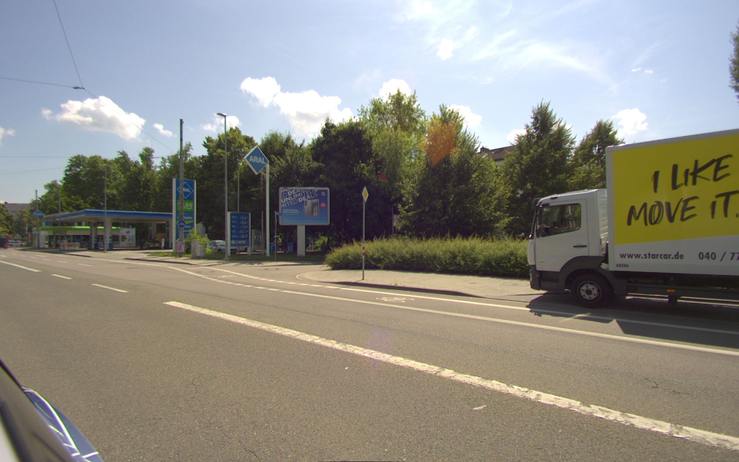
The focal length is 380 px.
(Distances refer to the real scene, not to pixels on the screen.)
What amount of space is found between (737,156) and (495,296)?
5.48 m

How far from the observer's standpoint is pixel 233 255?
106 feet

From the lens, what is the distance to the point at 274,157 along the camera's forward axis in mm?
33073

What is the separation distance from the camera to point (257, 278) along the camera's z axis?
16406 millimetres

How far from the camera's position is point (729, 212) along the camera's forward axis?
683 cm

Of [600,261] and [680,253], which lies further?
[600,261]

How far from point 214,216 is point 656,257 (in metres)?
47.6

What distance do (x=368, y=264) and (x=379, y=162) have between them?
17282 millimetres

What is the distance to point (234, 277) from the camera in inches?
644

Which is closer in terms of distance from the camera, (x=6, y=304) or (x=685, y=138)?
(x=685, y=138)

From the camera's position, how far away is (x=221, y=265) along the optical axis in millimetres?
25222

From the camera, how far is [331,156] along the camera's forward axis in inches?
1265

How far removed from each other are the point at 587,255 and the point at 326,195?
2312cm

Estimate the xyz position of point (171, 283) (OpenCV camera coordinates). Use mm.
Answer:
(-6696, 1805, 13351)

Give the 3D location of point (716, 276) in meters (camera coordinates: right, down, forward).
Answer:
(6.95, 0.90, 7.57)

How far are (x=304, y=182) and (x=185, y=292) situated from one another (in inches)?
848

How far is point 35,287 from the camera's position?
12212 mm

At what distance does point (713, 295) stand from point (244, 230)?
27974 mm

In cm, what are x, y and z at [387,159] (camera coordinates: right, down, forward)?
(200, -570, 3231)

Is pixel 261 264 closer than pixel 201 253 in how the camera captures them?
Yes

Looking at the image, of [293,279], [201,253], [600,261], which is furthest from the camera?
[201,253]

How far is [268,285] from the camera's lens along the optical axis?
13.2 meters

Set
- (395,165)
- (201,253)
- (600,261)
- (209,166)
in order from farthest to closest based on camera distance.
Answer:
(209,166) > (395,165) > (201,253) > (600,261)
